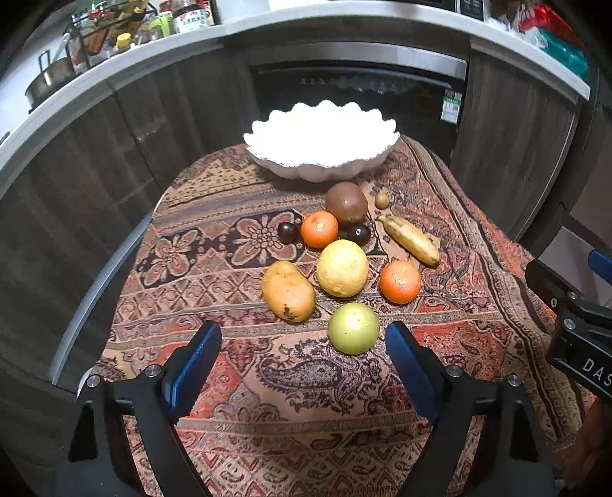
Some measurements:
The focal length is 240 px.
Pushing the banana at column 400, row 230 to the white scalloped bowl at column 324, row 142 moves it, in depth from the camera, farther
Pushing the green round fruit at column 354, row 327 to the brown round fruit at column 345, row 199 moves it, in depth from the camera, farther
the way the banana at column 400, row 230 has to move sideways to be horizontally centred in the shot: left.
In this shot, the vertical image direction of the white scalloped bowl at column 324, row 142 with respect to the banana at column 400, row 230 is up.
